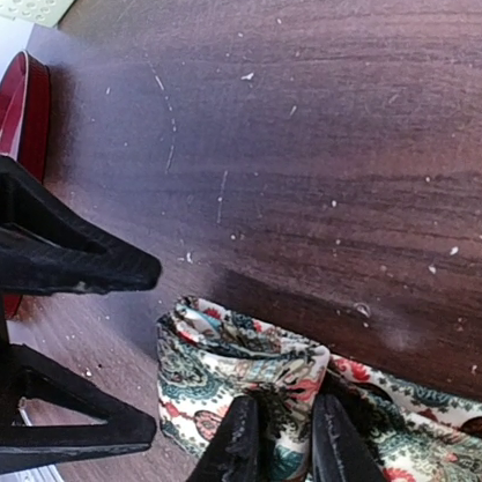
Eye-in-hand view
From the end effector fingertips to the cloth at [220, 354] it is 2 cm.
